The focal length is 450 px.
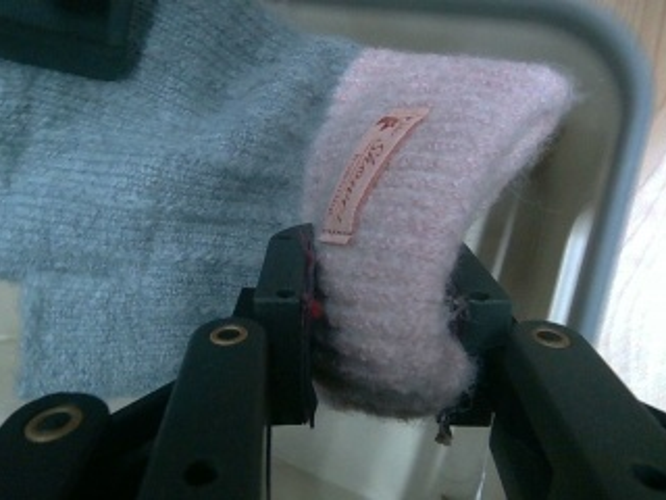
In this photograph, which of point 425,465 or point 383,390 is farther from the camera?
point 425,465

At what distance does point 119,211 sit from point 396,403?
0.10m

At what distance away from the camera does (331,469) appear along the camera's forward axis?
0.20 m

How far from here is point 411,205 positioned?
8.7cm

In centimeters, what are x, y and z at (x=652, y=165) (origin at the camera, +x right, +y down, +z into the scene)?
(13.7, -3.6, 19.6)

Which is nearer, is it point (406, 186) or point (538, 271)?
point (406, 186)

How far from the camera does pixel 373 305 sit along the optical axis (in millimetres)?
85

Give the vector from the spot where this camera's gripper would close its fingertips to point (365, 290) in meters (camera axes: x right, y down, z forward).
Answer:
(0.000, 0.000, -0.027)

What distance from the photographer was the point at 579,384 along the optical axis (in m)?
0.06

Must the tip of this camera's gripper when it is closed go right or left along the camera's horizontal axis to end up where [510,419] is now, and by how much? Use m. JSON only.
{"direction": "right", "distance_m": 0.021}

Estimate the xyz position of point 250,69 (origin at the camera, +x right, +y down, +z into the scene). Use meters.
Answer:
(-0.030, -0.066, 0.164)

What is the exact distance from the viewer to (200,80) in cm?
15.6

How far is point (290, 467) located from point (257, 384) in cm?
16.7

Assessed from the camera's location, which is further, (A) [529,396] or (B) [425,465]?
(B) [425,465]

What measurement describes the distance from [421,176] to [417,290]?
0.02m

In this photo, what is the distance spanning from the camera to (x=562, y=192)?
0.20m

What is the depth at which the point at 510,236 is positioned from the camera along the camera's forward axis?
8.00 inches

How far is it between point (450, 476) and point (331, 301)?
0.14 metres

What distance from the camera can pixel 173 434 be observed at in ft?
0.17

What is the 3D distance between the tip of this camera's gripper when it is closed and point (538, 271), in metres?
0.12

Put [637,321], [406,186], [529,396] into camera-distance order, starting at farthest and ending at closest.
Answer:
[637,321], [406,186], [529,396]

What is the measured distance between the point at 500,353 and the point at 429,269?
19 millimetres

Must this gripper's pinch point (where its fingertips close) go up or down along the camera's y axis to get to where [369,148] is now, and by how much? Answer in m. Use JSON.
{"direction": "up", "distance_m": 0.029}

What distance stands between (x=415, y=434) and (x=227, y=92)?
0.520 feet

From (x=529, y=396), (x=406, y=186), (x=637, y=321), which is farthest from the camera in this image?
(x=637, y=321)

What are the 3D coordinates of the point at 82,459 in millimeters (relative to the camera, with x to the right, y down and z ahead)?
(-29, 24, 50)

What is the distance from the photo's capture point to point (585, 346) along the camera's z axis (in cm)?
7.2
